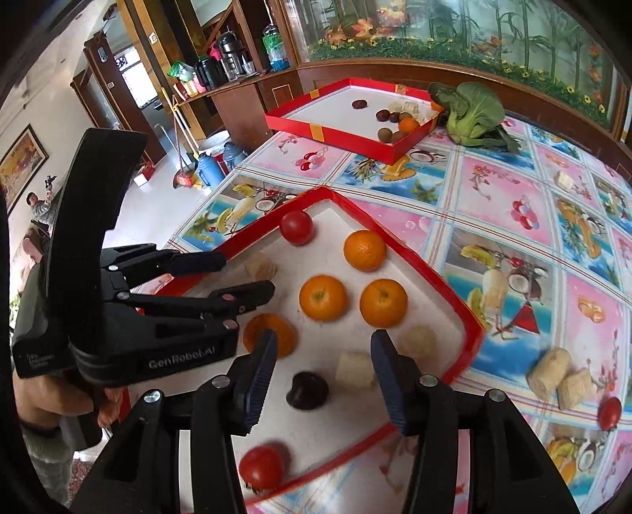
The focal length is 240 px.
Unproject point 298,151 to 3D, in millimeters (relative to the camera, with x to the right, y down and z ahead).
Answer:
(-36, -183, 335)

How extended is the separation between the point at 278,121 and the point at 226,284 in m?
0.30

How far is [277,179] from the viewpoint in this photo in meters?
0.31

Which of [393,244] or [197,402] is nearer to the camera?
[197,402]

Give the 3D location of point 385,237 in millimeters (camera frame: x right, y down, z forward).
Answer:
(51, -29, 192)

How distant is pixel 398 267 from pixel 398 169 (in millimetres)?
150

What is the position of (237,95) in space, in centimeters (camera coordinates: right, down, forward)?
(-50.4, -104.3, 109.2)

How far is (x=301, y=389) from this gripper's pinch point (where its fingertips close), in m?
0.04

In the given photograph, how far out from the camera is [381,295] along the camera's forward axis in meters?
0.16

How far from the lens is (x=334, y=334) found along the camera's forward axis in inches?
7.12

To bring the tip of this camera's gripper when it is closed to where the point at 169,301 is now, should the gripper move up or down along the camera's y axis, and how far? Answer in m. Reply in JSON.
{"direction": "up", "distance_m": 0.022}

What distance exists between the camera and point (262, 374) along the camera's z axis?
84 millimetres

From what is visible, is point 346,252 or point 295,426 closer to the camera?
point 295,426

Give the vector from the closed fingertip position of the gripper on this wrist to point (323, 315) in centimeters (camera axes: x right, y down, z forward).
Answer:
(-0.1, -0.6, 4.3)

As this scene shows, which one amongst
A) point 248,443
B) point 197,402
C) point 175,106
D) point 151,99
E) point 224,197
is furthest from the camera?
point 151,99

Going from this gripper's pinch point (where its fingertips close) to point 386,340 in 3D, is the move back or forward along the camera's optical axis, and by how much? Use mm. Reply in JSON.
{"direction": "back", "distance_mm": 23}

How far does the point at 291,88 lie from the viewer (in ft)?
3.58

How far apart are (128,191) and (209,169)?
7.026 ft

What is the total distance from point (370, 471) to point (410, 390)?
109 millimetres

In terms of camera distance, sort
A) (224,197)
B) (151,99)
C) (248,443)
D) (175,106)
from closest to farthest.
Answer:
(248,443)
(224,197)
(175,106)
(151,99)

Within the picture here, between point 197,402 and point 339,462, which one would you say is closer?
point 197,402

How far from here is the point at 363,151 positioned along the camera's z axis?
0.29 metres

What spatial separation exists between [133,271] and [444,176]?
326 millimetres

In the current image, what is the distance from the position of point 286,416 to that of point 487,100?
0.44 meters

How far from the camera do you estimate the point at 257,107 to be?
1149 mm

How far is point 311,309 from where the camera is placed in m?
0.17

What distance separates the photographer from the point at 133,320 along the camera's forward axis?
0.08 m
